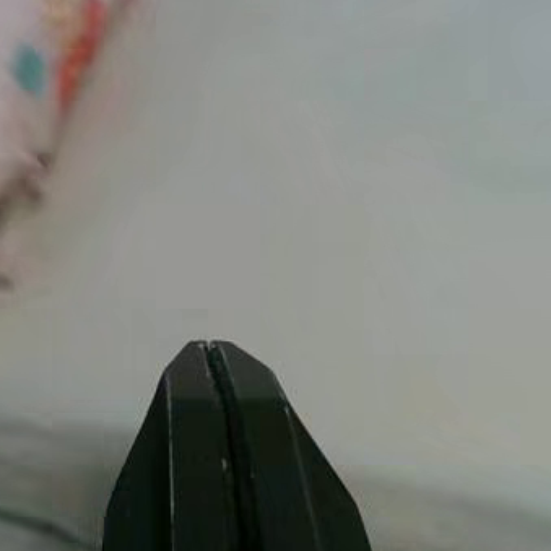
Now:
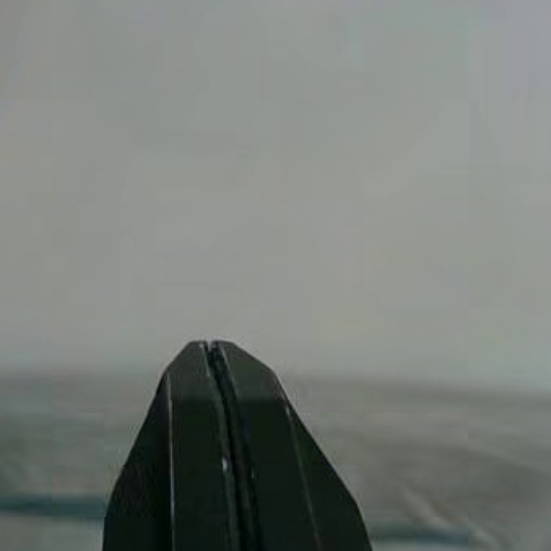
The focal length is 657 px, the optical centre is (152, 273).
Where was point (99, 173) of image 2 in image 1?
[243, 243]
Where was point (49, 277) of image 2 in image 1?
hidden
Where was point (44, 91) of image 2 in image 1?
[200, 160]
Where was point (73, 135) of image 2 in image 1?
[223, 204]
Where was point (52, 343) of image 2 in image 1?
hidden
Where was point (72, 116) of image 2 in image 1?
[224, 185]
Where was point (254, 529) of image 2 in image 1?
on the gripper
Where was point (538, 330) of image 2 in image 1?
out of view
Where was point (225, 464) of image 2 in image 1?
on the gripper
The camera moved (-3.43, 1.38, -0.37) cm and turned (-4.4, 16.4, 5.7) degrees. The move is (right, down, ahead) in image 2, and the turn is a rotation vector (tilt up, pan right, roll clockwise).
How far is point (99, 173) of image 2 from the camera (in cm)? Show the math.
Same point in image 1: (243, 243)
Lens distortion: small
Without the rotation = (243, 243) rotated by (4.4, -16.4, -5.7) degrees = (48, 192)
Parallax in x = 48 - 99 = -51 px
Pixels from centre = 48 - 152 = -104 px
Depth = (focal length · move right - pixels from centre · move ahead) / parallax = (657 · (-3.43) - (-104) · (-0.37)) / (-51) = (-2253.51 - 38.48) / (-51) = -2291.99 / (-51) = 44.9 cm
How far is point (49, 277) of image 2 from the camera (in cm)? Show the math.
Same point in image 1: hidden, so can't triangulate
Depth ≈ 40.8 cm
